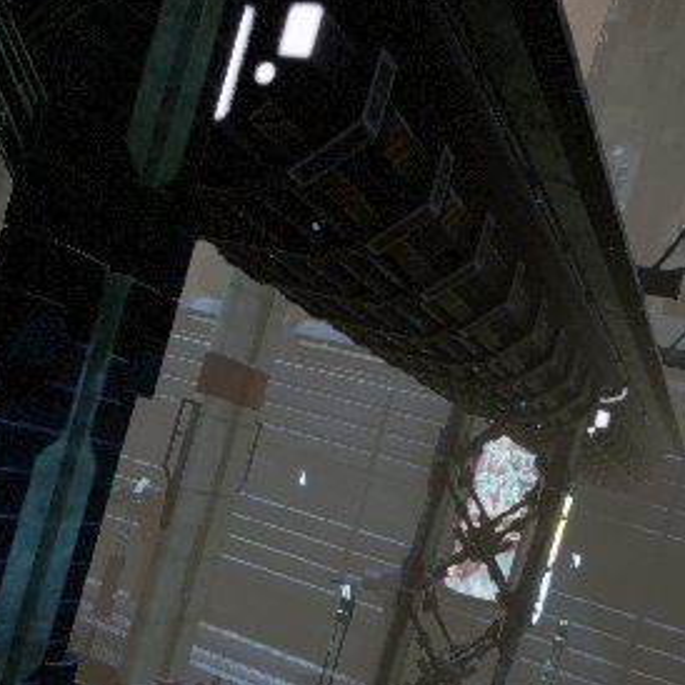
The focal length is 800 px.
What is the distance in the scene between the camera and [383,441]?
108 ft

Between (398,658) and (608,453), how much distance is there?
306 inches

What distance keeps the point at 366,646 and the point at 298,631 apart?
3.16 meters

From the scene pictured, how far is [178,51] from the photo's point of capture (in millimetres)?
5215

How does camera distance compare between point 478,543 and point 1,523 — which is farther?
point 478,543

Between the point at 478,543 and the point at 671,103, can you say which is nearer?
the point at 478,543

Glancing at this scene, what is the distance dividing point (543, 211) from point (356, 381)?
81.2 feet

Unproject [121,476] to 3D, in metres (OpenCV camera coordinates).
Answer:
(-10.09, 6.52, 38.38)

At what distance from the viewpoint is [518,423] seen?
15737 millimetres

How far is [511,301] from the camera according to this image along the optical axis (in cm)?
948

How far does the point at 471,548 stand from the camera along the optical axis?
16663mm

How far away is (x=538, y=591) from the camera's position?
1664 cm

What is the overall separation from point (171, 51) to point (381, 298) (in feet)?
13.2

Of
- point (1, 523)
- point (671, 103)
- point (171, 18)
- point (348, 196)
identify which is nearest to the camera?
point (1, 523)

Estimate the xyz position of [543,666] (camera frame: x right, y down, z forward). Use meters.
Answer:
(7.52, 12.09, 27.56)

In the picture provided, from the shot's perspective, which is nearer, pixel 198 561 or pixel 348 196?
pixel 348 196

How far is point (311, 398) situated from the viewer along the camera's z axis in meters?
34.9

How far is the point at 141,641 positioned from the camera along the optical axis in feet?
67.7

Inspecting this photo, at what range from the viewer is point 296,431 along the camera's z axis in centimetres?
3504

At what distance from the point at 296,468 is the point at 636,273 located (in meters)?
24.9

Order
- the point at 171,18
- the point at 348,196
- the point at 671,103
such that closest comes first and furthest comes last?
the point at 171,18 < the point at 348,196 < the point at 671,103

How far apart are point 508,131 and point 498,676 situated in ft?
37.6

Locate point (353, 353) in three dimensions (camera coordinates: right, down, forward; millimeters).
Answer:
(650, 727, 35106)
